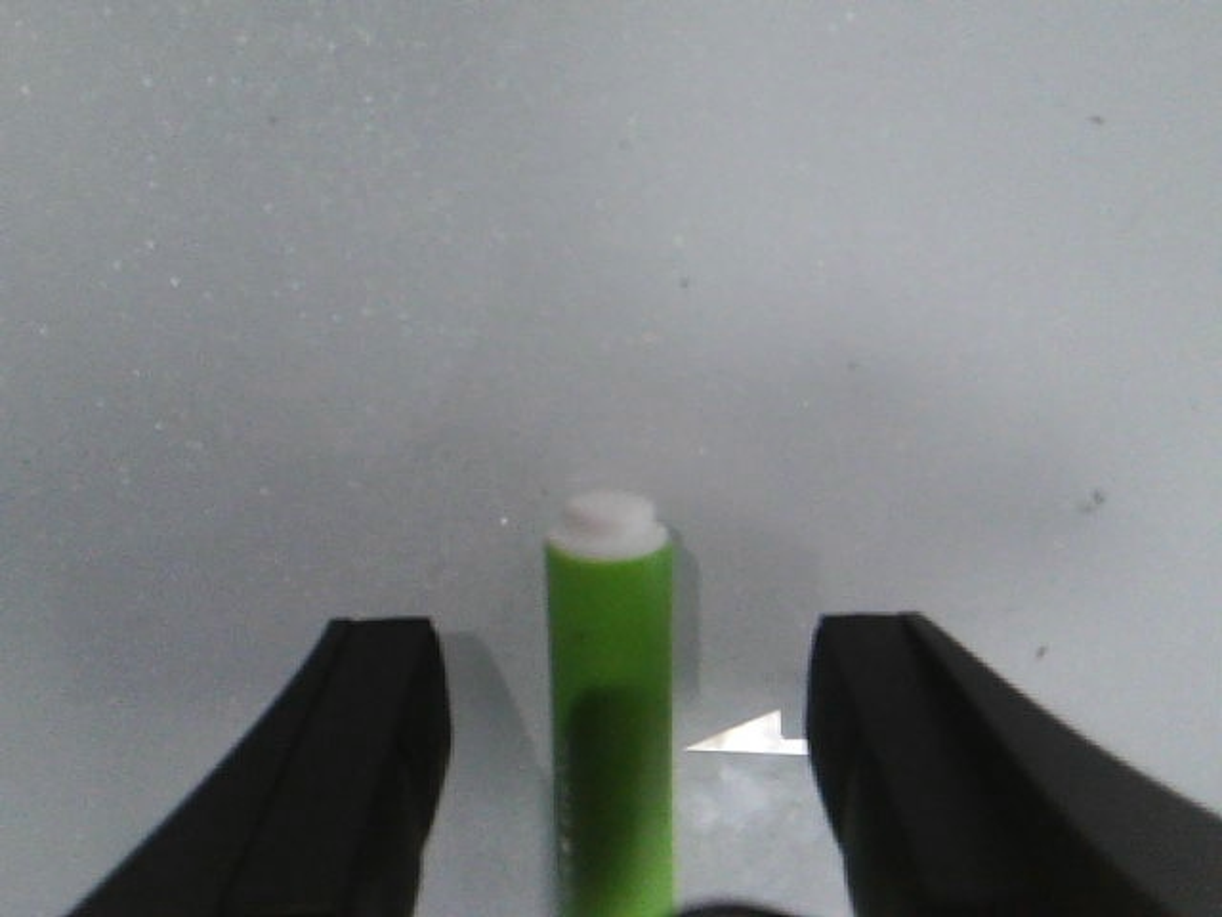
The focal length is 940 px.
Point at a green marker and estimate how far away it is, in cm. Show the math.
Location: (608, 549)
Edges: (553, 704), (670, 703)
Apparent size = sqrt((670 - 553)^2 + (704 - 703)^2) = 117 px
Actual size ≈ 1.5 cm
Distance from the camera = focal length * actual size / apparent size = 940 * 1.5 / 117 = 12.1 cm
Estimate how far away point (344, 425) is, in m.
0.122
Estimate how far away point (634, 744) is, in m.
0.120
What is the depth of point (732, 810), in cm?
13.2
